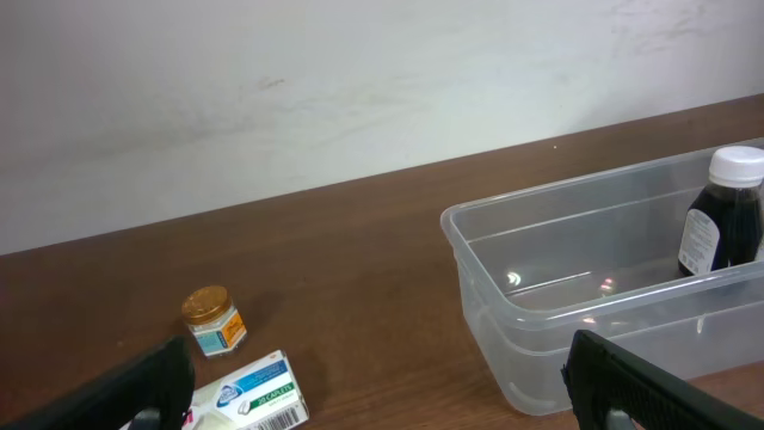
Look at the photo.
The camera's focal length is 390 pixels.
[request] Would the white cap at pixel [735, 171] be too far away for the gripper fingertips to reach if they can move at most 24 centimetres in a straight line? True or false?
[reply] true
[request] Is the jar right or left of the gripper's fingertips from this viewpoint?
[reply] left
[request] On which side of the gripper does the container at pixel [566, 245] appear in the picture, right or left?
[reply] right
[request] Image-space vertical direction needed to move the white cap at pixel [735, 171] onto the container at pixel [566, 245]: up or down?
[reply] down
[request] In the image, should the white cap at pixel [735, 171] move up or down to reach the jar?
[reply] down
